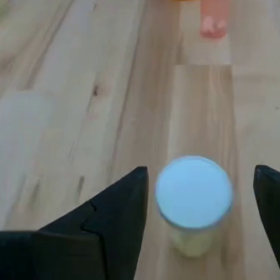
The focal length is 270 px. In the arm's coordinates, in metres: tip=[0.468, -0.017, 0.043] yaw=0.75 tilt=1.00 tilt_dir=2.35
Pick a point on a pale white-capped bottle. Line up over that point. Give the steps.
Pale white-capped bottle: at (193, 198)
Where the gripper would land: (201, 178)
Offset right in the image: about -0.004 m
Offset up in the image: about -0.014 m
Image right, in the arm's axes = (cos(yaw), sin(yaw)) = (cos(0.75), sin(0.75)) = (0.732, 0.682)
Image up, in the arm's axes = (-sin(yaw), cos(yaw)) = (-0.682, 0.732)
Move = offset right * image right + offset up * image up = -0.004 * (0.732, 0.682) + (-0.014) * (-0.682, 0.732) = (0.007, -0.013) m
New position = tip + move = (0.468, -0.017) + (0.007, -0.013) = (0.475, -0.030) m
Length of the move = sqrt(0.007^2 + (-0.013)^2) = 0.015 m
Already lined up (within 0.02 m)? 0.015 < 0.02, so yes
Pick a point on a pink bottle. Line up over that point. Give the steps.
Pink bottle: at (214, 11)
Where the gripper would land: (201, 178)
Offset right in the image: about 0.020 m
Offset up in the image: about 0.156 m
Image right, in the arm's axes = (cos(yaw), sin(yaw)) = (cos(0.75), sin(0.75)) = (0.732, 0.682)
Image up, in the arm's axes = (-sin(yaw), cos(yaw)) = (-0.682, 0.732)
Move = offset right * image right + offset up * image up = 0.020 * (0.732, 0.682) + 0.156 * (-0.682, 0.732) = (-0.092, 0.128) m
New position = tip + move = (0.468, -0.017) + (-0.092, 0.128) = (0.376, 0.111) m
Length of the move = sqrt((-0.092)^2 + 0.128^2) = 0.158 m
Already lined up (within 0.02 m)? 0.158 >= 0.02, so no
